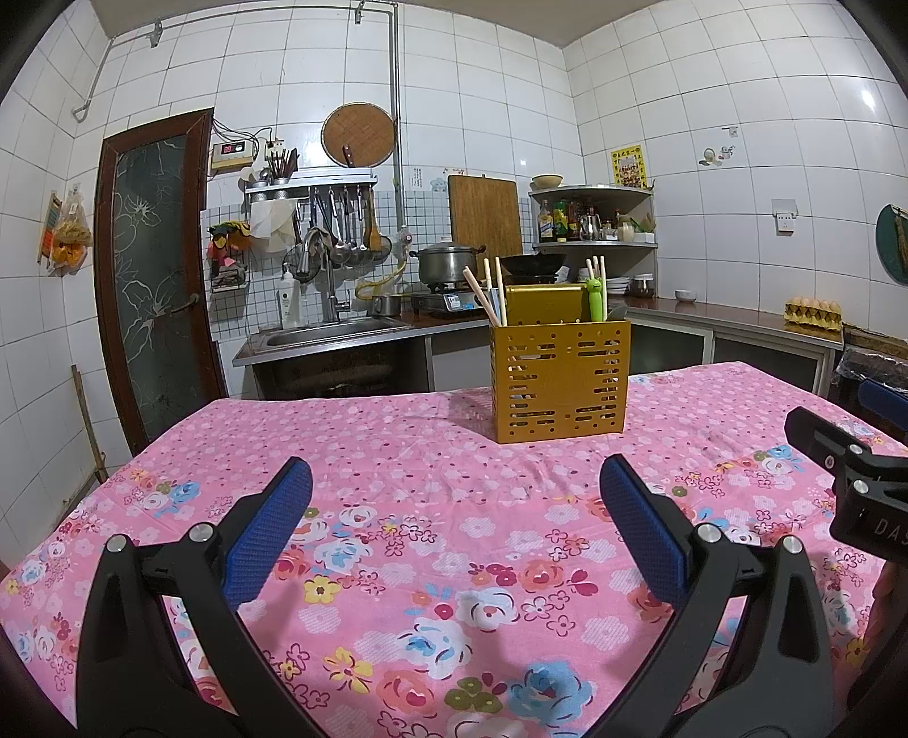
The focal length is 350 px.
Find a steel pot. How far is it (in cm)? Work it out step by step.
Location: (442, 262)
Edge pixels: (446, 242), (450, 283)
Span in the image = √((450 − 446)² + (283 − 242)²) = 41 px
Actual span ≈ 16.3 cm
Distance from the camera = focal length × actual span ÷ span in the image = 350 × 16.3 ÷ 41 = 139.1 cm
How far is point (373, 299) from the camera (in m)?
1.511
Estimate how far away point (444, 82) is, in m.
1.495
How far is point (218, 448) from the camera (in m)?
0.368
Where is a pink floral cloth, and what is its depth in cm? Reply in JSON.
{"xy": [455, 585], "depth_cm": 18.9}
